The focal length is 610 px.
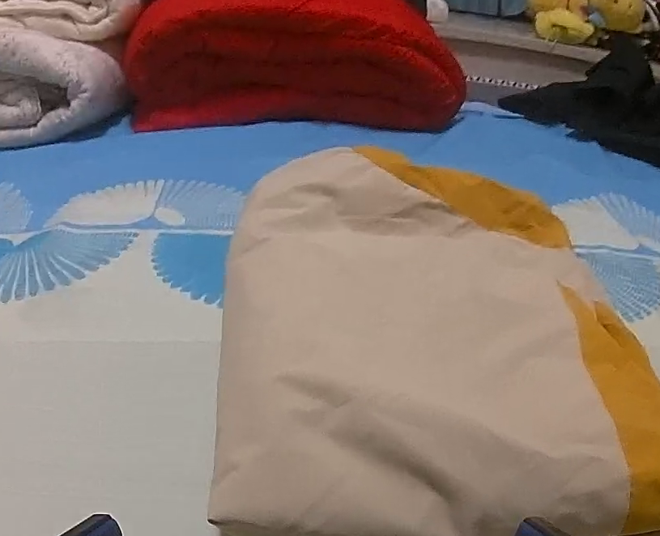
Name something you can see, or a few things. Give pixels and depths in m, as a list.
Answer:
- red blanket (291,53): 0.955 m

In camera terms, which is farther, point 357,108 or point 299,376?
point 357,108

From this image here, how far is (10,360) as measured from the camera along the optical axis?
44.0 centimetres

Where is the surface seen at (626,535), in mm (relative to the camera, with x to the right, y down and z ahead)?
(179, 152, 301)

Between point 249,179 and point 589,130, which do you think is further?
point 589,130

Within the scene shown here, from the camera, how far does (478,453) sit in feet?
0.927

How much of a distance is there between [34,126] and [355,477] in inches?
36.04

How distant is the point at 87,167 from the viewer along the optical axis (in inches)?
33.36

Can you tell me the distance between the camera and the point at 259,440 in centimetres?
29.0

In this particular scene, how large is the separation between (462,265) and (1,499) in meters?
0.359

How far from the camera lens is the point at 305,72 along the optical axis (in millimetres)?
986

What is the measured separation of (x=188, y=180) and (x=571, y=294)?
543 millimetres

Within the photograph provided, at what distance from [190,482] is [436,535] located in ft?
0.512

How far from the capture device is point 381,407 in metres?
0.300

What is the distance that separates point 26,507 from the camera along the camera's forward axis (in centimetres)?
31.3

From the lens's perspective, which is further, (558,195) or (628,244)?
(558,195)

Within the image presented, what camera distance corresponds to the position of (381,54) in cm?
96.0

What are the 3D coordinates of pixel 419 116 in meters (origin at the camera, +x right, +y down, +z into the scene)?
(0.157, -0.271, 1.041)
